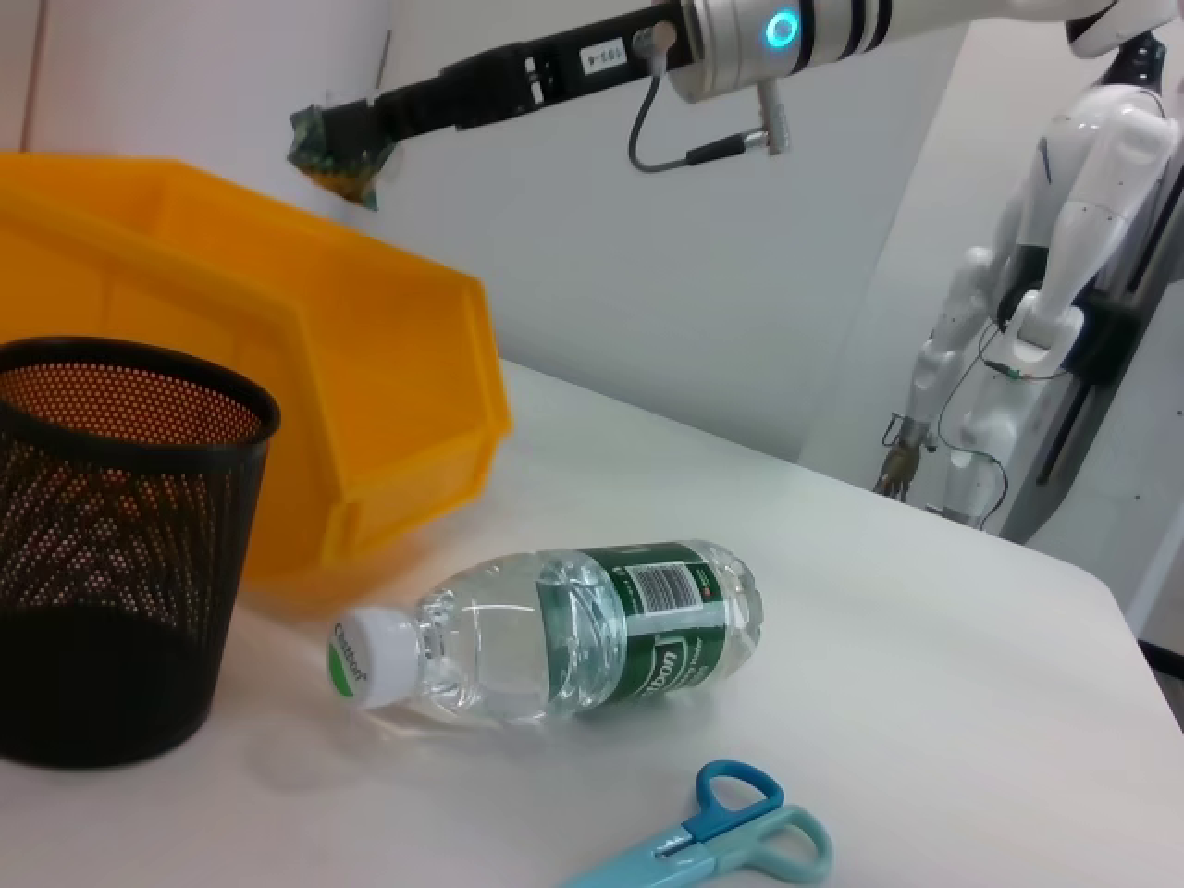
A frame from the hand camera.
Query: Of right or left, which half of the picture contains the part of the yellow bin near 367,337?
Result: Left
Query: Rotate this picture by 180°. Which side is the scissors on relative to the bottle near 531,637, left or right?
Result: Left
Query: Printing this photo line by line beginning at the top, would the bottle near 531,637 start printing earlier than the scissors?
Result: Yes
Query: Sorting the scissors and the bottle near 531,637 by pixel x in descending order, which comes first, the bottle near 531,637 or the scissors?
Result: The scissors
